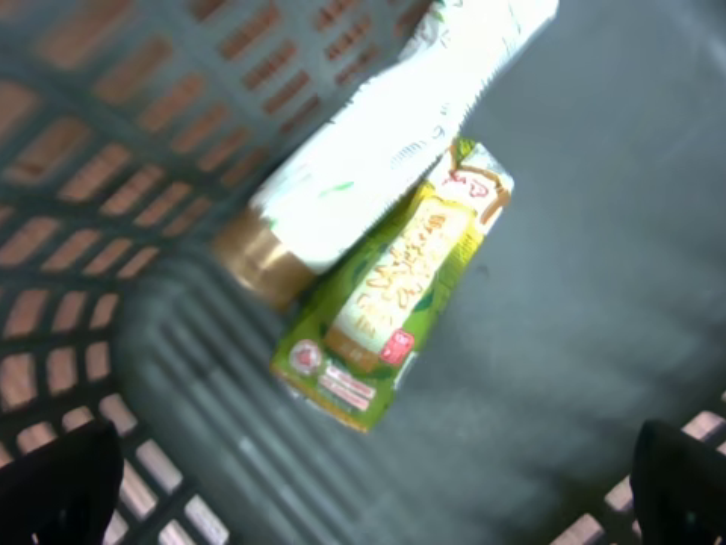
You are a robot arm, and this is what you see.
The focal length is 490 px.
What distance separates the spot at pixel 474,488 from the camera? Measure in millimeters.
249 millimeters
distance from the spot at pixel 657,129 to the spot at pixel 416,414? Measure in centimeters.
19.2 centimeters
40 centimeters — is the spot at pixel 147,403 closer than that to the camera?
yes
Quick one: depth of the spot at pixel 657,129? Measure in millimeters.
250 millimeters
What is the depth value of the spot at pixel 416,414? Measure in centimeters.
25.2 centimeters
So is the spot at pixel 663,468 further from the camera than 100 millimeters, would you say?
no
